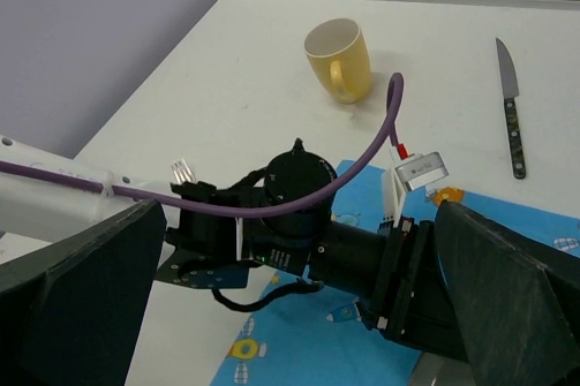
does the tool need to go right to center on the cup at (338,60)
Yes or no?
yes

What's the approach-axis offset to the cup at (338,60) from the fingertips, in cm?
37.5cm

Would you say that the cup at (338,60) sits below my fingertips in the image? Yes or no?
no

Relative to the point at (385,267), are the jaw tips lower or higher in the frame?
higher

